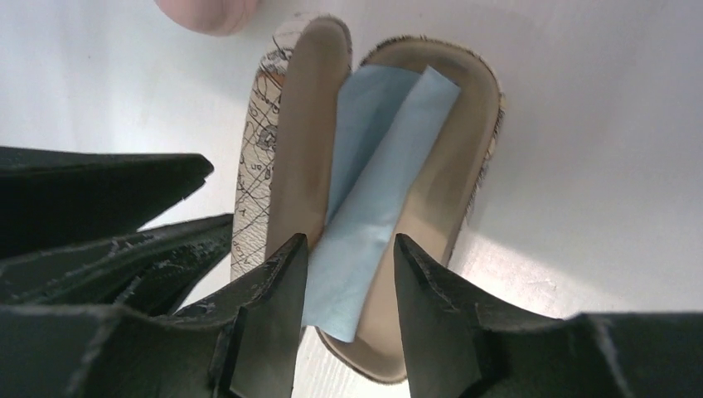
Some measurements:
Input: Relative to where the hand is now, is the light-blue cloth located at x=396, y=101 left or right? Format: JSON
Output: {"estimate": "right"}
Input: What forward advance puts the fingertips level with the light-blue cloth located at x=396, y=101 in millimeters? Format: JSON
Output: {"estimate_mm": 36}
